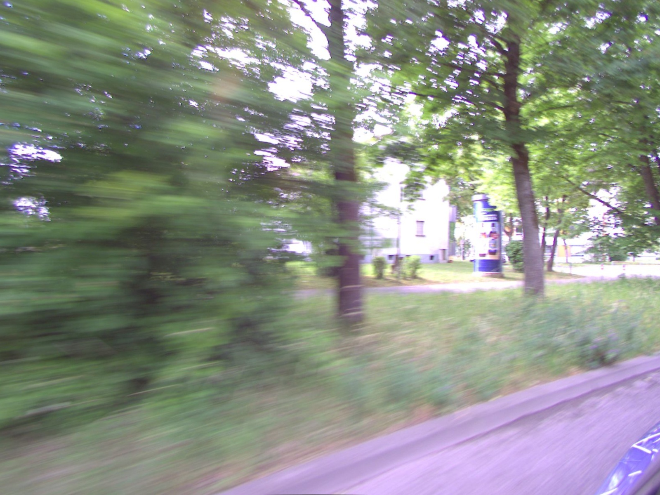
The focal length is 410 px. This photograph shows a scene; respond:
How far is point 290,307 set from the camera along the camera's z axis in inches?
298

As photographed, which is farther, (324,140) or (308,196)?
(308,196)

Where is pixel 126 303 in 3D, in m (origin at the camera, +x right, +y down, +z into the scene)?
(-1.91, 0.51, 3.78)

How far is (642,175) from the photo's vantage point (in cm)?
1666

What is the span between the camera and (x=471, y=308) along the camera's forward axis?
852cm

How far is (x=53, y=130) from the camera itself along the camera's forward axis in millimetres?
2123

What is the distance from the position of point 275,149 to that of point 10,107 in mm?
2481

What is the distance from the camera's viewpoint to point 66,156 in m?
2.38

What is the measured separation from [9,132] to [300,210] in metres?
2.59

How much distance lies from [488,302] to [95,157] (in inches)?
315

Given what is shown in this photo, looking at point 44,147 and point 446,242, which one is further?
point 446,242

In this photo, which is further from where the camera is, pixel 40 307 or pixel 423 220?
pixel 423 220

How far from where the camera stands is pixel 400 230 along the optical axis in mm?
29102

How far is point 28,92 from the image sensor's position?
2057mm

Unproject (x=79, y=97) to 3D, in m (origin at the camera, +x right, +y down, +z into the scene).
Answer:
(-1.29, -0.74, 2.06)

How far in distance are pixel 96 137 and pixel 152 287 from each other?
1236 millimetres

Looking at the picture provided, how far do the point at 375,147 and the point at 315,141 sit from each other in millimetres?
956

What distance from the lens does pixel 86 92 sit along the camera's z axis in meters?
2.14

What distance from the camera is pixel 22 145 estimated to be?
2048 millimetres

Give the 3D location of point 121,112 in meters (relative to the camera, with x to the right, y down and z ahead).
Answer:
(-1.24, -0.77, 2.40)

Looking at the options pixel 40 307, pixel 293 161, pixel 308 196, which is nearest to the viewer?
pixel 40 307

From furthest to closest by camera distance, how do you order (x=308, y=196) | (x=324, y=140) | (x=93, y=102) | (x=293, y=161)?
(x=308, y=196) > (x=293, y=161) > (x=324, y=140) > (x=93, y=102)

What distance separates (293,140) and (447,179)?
27.2 m
